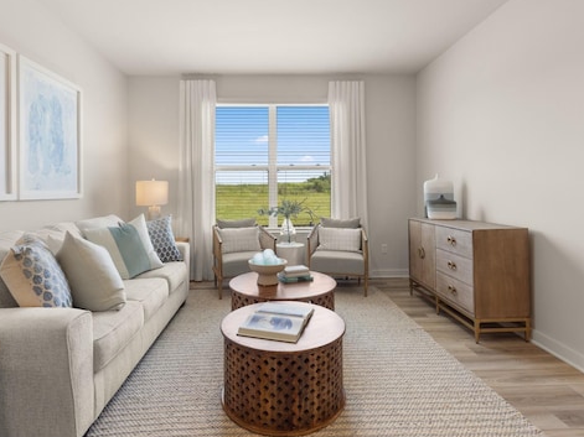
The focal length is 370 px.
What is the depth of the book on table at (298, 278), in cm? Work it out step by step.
Edge pixels: (278, 277), (313, 278)
Real span ≈ 26.9 cm
Apparent span = √((313 − 278)² + (278 − 277)²) = 35 px
Distance = focal length × real span / apparent span = 370 × 26.9 / 35 = 284.4 cm
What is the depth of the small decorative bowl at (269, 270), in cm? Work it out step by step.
Edge pixels: (249, 265), (285, 265)
Real span ≈ 27.4 cm
Apparent span = 285 − 249 = 36 px
Distance = focal length × real span / apparent span = 370 × 27.4 / 36 = 281.6 cm
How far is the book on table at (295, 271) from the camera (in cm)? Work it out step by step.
Edge pixels: (281, 272), (309, 270)
Real span ≈ 22.1 cm
Apparent span = √((309 − 281)² + (272 − 270)²) = 28 px
Distance = focal length × real span / apparent span = 370 × 22.1 / 28 = 292.0 cm
